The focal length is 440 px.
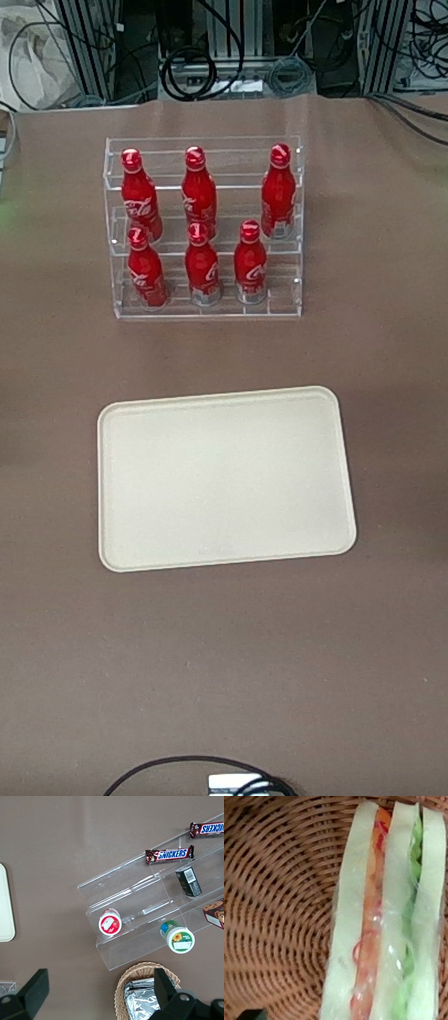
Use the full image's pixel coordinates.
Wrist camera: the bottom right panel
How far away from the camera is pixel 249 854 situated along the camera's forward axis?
0.907ft

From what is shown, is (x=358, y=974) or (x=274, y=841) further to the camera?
(x=274, y=841)

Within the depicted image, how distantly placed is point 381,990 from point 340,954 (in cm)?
2.4

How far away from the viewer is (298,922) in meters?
0.283

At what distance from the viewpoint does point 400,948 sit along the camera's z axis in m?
0.199

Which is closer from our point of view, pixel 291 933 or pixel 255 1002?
pixel 291 933

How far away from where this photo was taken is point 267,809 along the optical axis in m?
0.265

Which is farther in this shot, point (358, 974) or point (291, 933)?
point (291, 933)

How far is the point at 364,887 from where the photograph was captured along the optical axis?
20.7 cm

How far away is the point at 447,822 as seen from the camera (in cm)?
24.1

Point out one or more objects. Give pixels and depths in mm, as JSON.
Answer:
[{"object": "sandwich", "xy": [386, 974], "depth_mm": 198}]

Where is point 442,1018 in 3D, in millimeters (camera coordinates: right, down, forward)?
(69, 71, 281)

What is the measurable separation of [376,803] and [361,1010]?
105 mm

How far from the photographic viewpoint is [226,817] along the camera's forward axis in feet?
0.881

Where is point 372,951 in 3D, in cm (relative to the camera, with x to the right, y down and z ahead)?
(1.7, 1.9, 20.0)

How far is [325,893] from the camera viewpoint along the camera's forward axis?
10.69 inches

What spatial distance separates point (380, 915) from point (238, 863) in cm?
11.4

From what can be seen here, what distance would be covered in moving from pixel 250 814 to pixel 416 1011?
151mm
